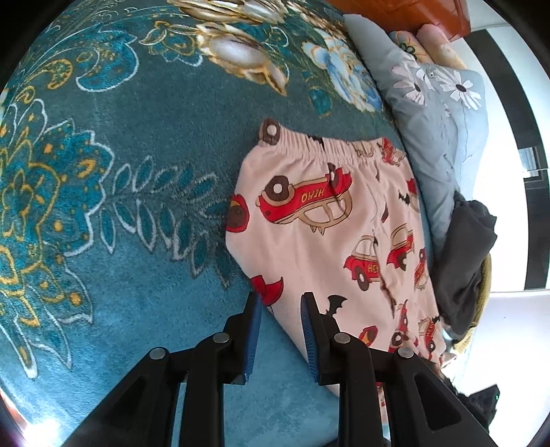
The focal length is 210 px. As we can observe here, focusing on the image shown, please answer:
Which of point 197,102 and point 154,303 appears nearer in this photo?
point 154,303

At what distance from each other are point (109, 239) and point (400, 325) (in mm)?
321

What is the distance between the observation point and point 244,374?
6.5 centimetres

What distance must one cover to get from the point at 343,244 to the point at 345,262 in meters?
0.02

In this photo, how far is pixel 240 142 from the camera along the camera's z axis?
145 mm

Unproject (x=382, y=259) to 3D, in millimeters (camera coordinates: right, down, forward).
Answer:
(120, 21, 222)

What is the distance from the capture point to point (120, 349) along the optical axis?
86mm

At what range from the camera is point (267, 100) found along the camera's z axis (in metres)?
0.16

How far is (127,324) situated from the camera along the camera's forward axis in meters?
0.09

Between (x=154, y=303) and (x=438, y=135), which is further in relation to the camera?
(x=438, y=135)

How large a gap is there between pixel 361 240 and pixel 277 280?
0.10 m

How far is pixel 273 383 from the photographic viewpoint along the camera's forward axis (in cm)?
14.1

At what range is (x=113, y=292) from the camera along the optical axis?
0.09 m

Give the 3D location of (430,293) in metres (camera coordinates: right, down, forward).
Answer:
(0.281, 0.096, 0.306)

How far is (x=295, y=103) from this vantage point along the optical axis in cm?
18.4

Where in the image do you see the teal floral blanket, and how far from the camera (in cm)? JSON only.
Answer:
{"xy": [138, 154], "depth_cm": 10.3}

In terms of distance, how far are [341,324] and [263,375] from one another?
83 mm

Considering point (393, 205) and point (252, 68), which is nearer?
point (252, 68)
